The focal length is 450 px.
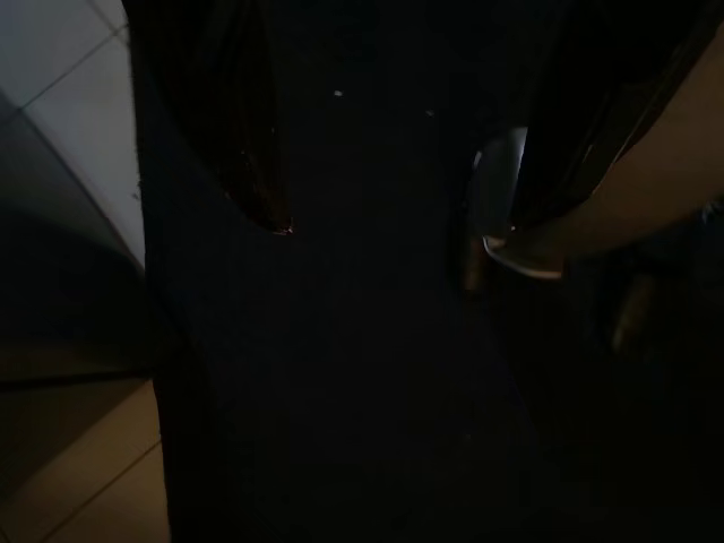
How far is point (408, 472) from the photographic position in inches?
25.47

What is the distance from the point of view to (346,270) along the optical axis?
2.299 ft

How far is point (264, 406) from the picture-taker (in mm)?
694

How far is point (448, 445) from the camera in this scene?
25.35 inches

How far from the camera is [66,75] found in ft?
2.60

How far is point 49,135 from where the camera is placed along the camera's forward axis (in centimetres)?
77.9

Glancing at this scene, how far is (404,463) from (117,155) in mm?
687

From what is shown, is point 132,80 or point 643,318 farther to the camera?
point 132,80

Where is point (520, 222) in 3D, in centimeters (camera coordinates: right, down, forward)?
(3.7, -1.6, 10.7)

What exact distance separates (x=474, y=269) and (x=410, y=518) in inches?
14.48

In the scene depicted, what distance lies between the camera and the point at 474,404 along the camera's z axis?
25.42 inches

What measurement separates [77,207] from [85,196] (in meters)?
0.04

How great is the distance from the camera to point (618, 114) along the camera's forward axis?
68 millimetres

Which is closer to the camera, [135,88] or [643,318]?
[643,318]

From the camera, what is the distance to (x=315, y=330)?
2.282 ft

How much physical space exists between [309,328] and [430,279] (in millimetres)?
200

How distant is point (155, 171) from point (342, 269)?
38.2 centimetres

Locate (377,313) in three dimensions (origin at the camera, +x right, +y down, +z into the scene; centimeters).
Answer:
(2.0, 4.0, 68.4)

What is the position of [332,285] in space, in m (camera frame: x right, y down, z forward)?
(-0.050, -0.003, 0.701)

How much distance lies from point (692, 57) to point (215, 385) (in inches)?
28.78
